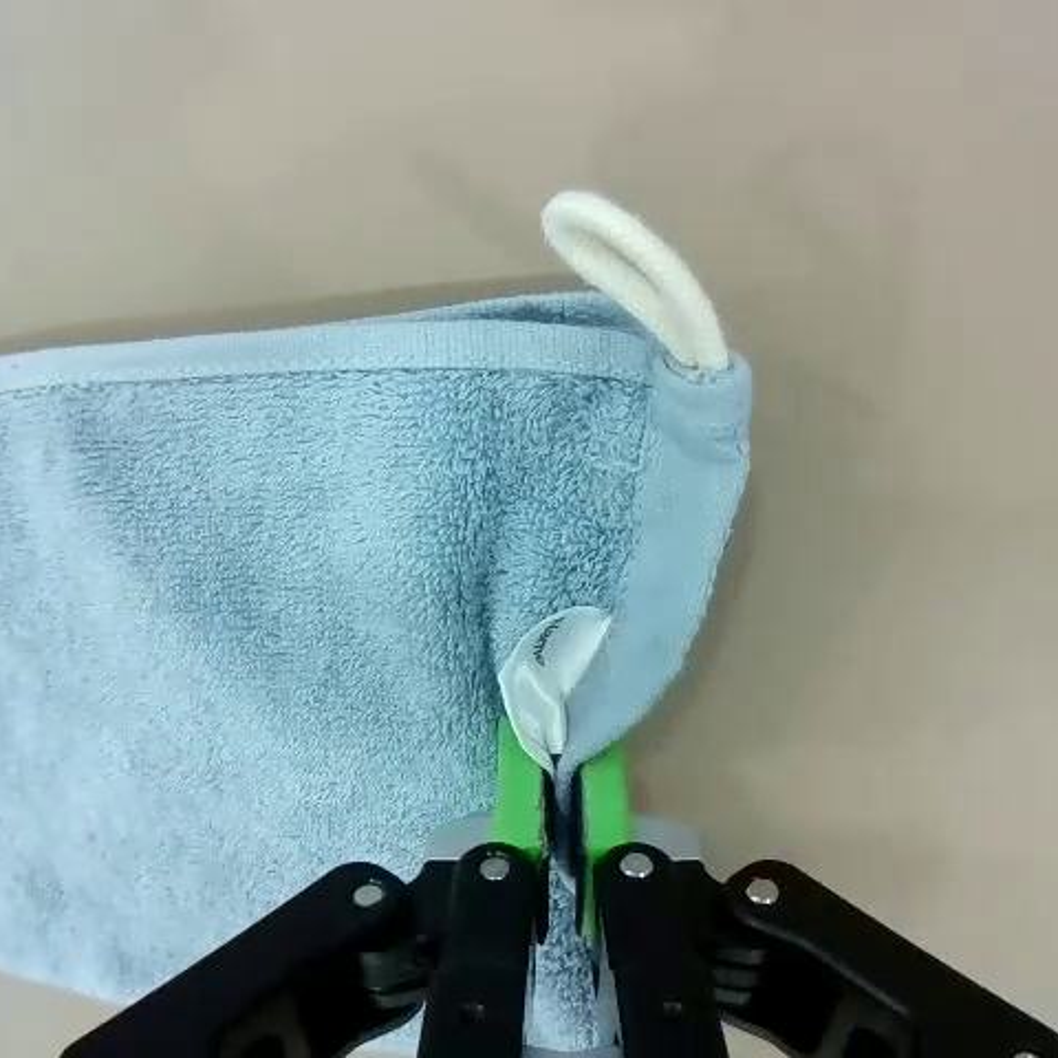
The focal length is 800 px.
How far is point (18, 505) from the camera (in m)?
0.15
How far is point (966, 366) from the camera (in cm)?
13.5
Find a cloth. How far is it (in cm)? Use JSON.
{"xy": [212, 616], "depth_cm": 14.3}
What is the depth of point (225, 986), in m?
0.08
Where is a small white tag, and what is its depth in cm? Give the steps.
Location: (556, 662)
Opposite edges: (519, 743), (569, 609)
Size in pixels = sqrt((569 - 519)^2 + (743 - 609)^2) = 143 px
Actual size ≈ 2.4 cm
Depth = focal length * actual size / size in pixels = 800 * 2.4 / 143 = 13.4 cm
